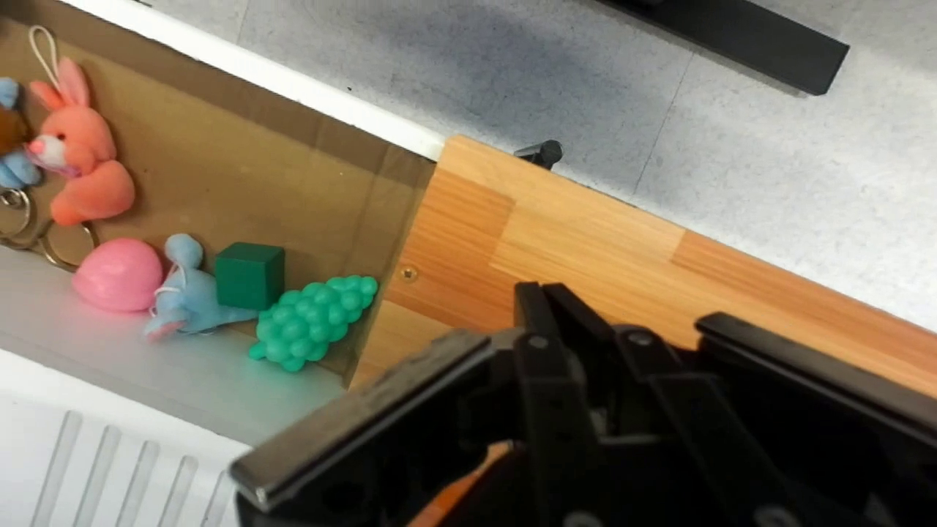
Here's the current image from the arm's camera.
[request] Give me the longest visible dimension of the green toy at column 304, row 323.
[reply] 0.07 metres
[request] Is the breadth of the green toy at column 304, row 323 smaller than 0.096 metres? Write 1 for yes and 0 for no.
[reply] 1
[request] I need the actual distance from the green toy at column 304, row 323 to the coral plush rabbit at column 73, row 151, not the on-screen one.
[reply] 0.15 metres
